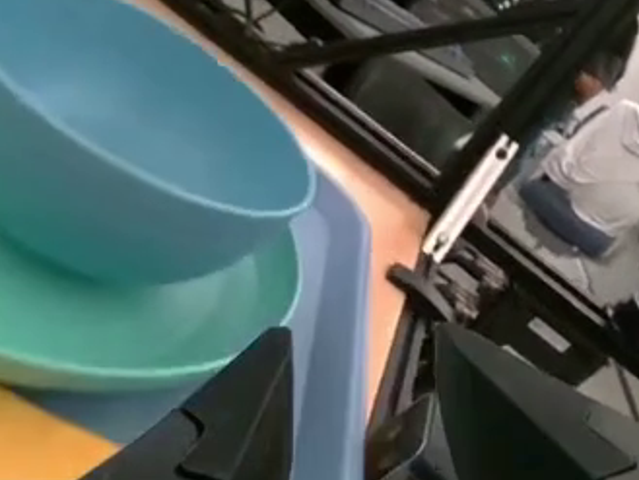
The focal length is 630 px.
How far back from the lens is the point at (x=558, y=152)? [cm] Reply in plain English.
The camera is separated from the point at (x=558, y=152) by 323.1 cm.
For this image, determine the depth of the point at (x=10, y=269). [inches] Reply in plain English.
The point at (x=10, y=269) appears at a camera distance of 8.9 in.
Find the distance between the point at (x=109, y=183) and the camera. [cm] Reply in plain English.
The point at (x=109, y=183) has a depth from the camera of 17.6 cm.
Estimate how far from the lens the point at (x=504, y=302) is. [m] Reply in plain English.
The camera is separated from the point at (x=504, y=302) by 0.648 m.
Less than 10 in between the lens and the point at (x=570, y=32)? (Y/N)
N
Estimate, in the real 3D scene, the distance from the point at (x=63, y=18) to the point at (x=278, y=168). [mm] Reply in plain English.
A straight line from the point at (x=63, y=18) to the point at (x=278, y=168) would be 112 mm long.
